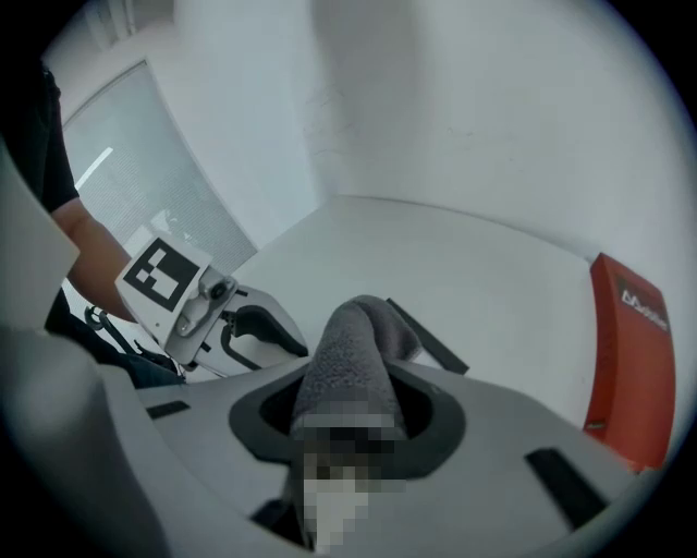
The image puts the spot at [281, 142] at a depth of 457 mm.
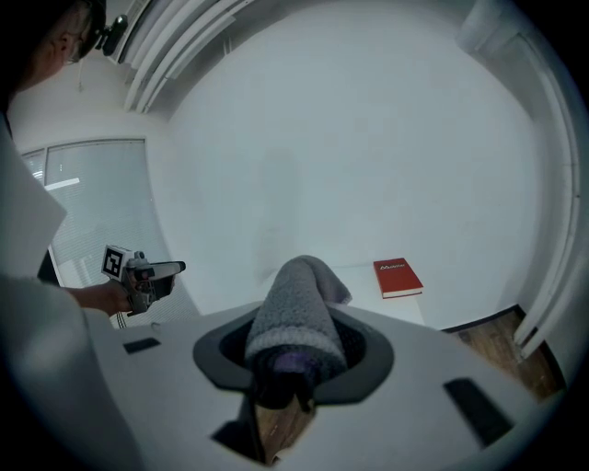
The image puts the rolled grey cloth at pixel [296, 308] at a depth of 60 mm.
